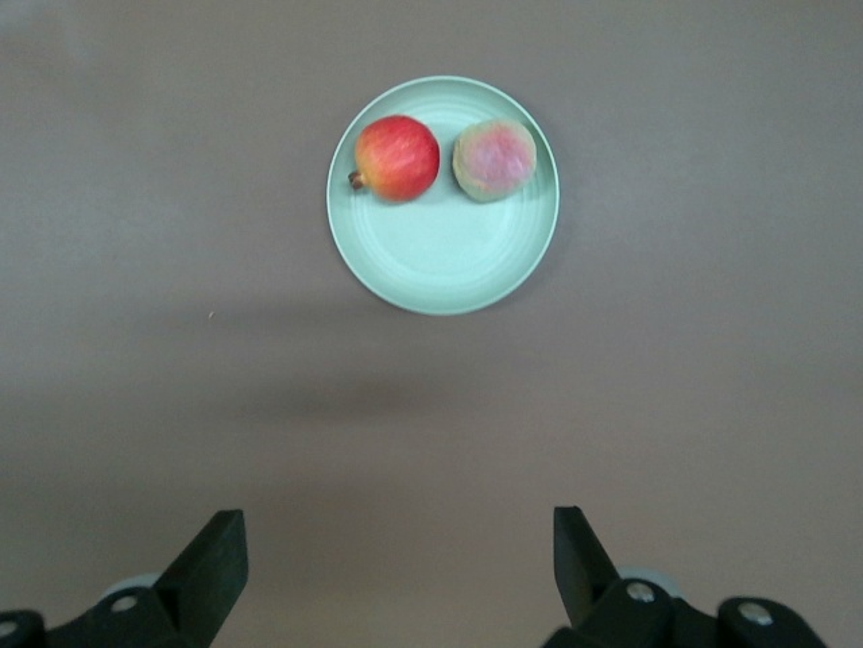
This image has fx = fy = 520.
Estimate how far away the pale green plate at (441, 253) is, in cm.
50.0
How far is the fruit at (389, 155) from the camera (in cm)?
47.1
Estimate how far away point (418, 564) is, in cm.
59.0
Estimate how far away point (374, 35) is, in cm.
51.1
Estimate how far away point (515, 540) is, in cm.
57.8
